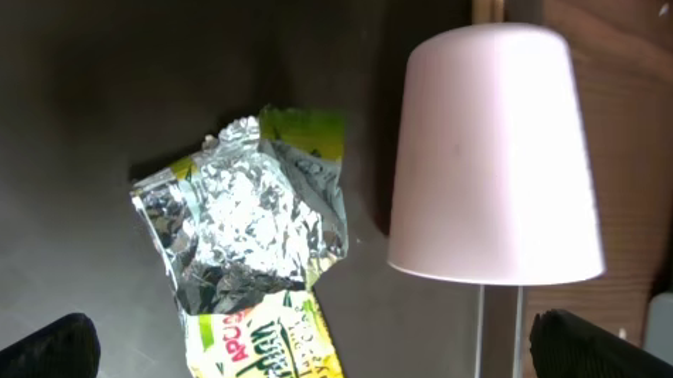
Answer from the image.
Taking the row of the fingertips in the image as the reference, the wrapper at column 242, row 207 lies above it.
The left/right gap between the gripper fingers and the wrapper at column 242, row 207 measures 2.5 cm left.
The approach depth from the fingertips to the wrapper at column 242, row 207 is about 6.5 cm.
